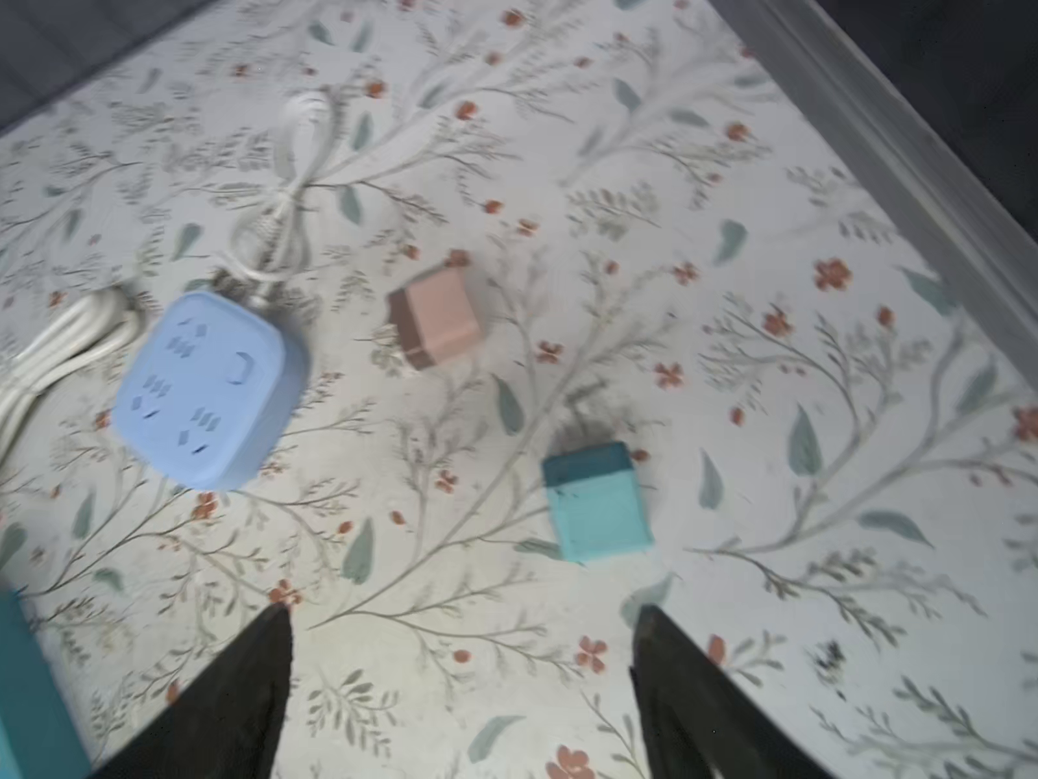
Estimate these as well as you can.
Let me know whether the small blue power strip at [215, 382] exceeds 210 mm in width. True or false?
false

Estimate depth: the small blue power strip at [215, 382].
approximately 252 mm

